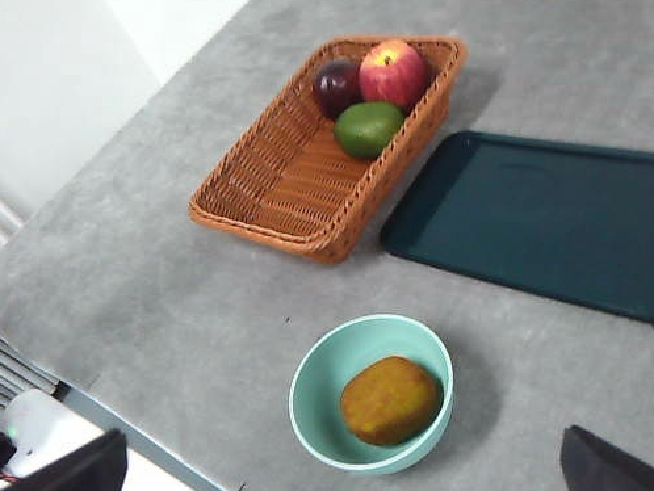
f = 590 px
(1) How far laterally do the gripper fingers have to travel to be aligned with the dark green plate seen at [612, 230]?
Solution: 8.4 inches right
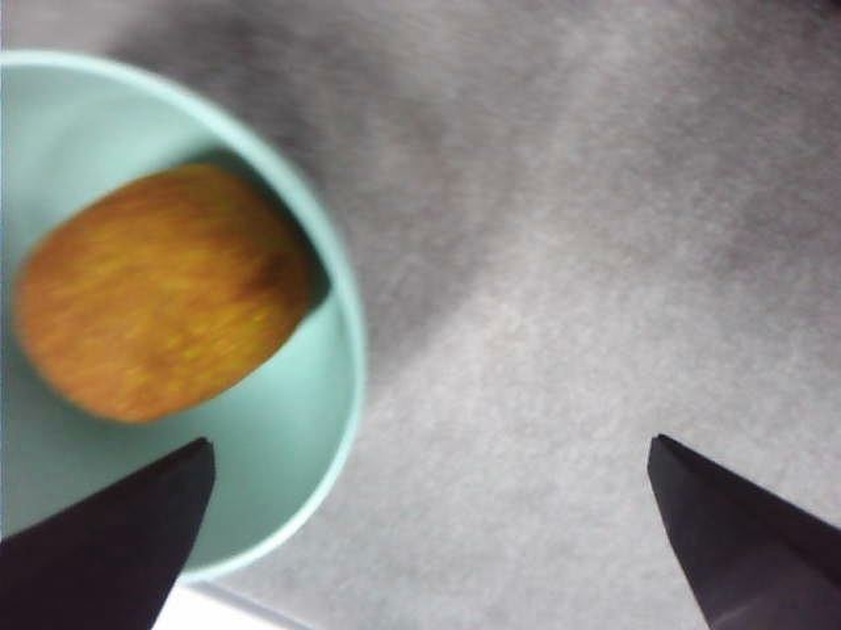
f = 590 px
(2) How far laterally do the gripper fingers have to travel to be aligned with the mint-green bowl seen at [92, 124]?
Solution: 3.3 inches left
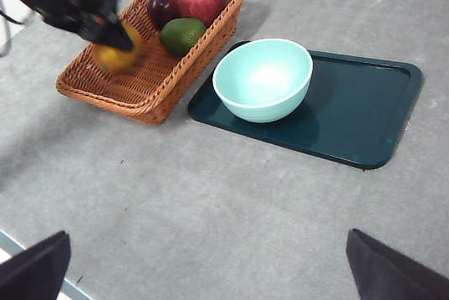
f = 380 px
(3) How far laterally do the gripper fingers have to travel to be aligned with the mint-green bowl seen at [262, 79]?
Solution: 2.8 inches right
